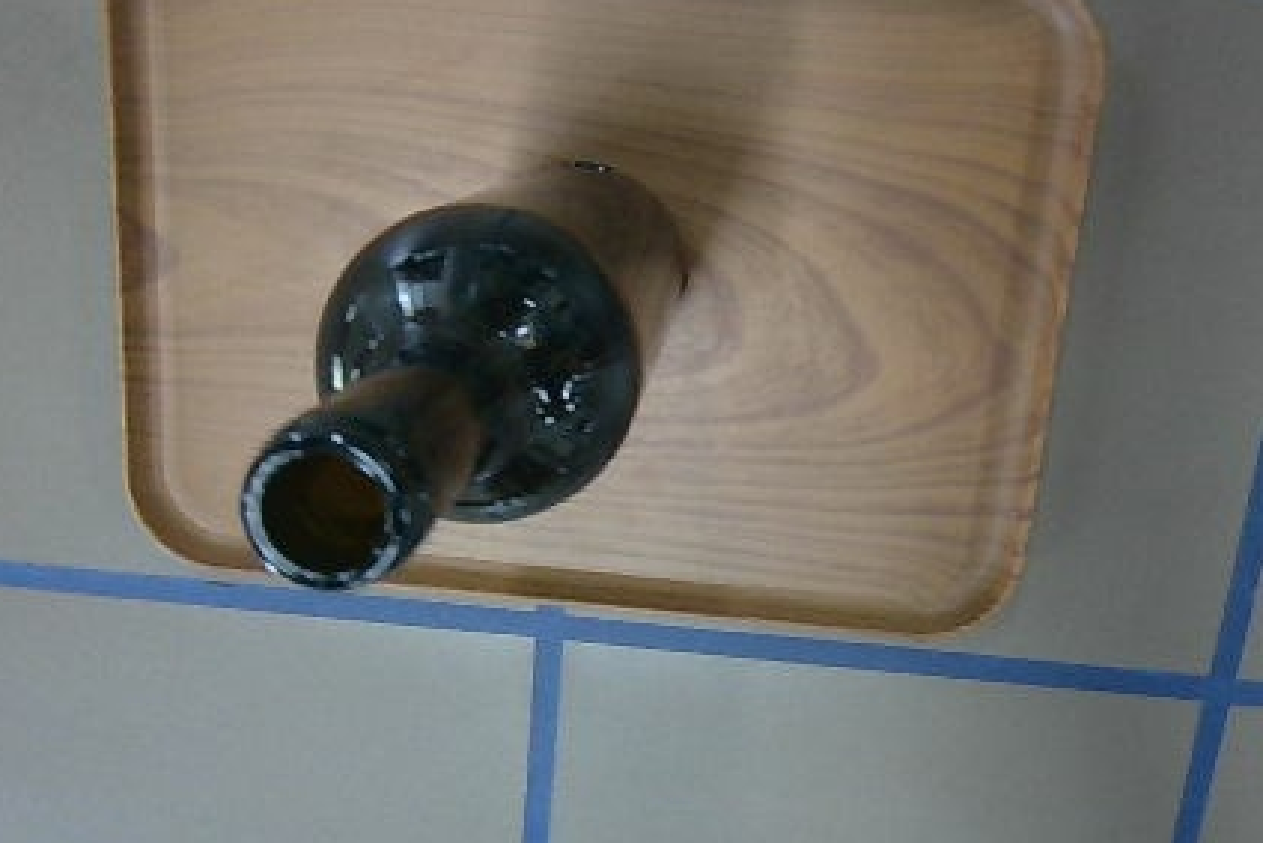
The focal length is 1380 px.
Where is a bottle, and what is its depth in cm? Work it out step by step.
Pixel: (492, 332)
Edges: (395, 226), (518, 517)
Span in the image = √((518 − 395)² + (517 − 226)²) = 316 px
Real span ≈ 6.8 cm
Depth = focal length × real span / span in the image = 1380 × 6.8 / 316 = 29.7 cm
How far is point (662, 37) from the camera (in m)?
0.43
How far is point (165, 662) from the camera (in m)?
0.51
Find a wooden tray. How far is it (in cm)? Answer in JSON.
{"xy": [856, 123], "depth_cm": 43.9}
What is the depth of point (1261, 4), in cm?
42.6
